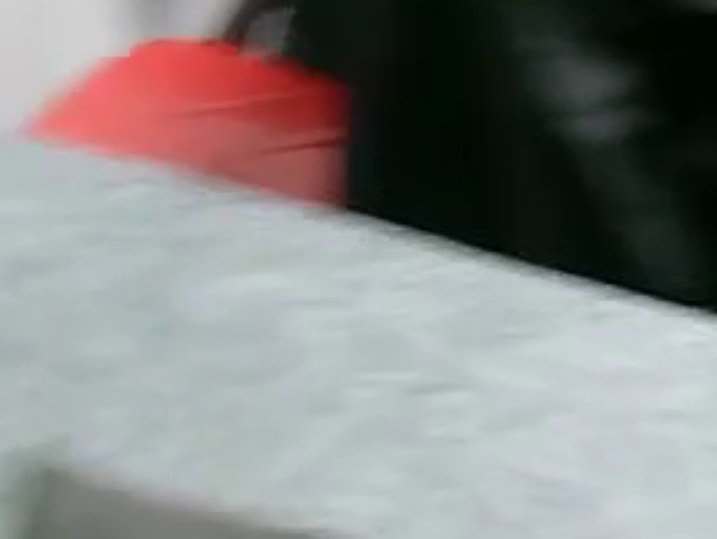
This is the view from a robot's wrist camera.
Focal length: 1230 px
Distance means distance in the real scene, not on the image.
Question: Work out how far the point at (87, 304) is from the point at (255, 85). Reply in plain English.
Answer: The straight-line distance between the point at (87, 304) and the point at (255, 85) is 57.1 centimetres.

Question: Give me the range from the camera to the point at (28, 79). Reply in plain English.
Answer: The camera is separated from the point at (28, 79) by 98.3 centimetres.

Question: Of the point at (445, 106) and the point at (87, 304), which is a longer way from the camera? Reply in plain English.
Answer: Out of the point at (445, 106) and the point at (87, 304), the one further from the camera is the point at (445, 106).

